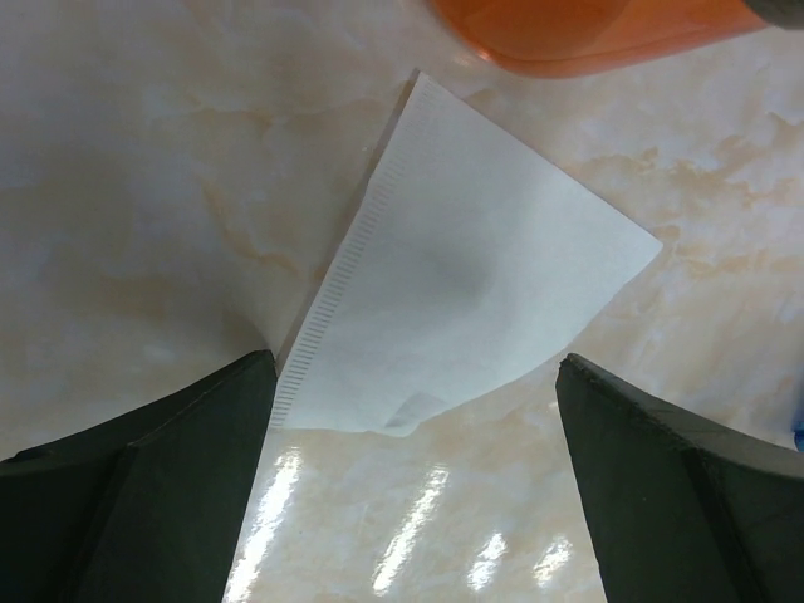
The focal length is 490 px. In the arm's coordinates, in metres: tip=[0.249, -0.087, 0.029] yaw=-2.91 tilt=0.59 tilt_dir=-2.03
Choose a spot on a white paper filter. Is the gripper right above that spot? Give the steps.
White paper filter: pixel (479, 258)
Spot straight below the gripper: (390, 338)
Error right in the picture ≈ 0.031 m
Error up in the picture ≈ 0.024 m
Picture right, in the arm's axes = (cos(yaw), sin(yaw)) = (cos(-2.91), sin(-2.91)) = (-0.973, -0.230)
Picture up, in the arm's axes = (-sin(yaw), cos(yaw)) = (0.230, -0.973)
Move = error right * picture right + error up * picture up = 0.031 * (-0.973, -0.230) + 0.024 * (0.230, -0.973) = (-0.025, -0.030) m
Goal = tip + move = (0.249, -0.087) + (-0.025, -0.030) = (0.224, -0.117) m
Length of the move = sqrt((-0.025)^2 + (-0.030)^2) = 0.039 m
Lined up (within 0.02 m)? 0.039 >= 0.02, so no
